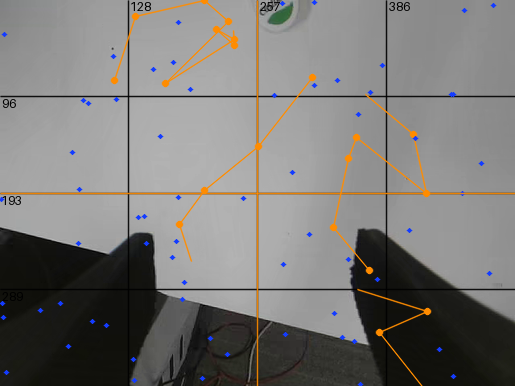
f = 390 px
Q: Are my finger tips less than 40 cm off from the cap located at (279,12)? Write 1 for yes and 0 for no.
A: 1
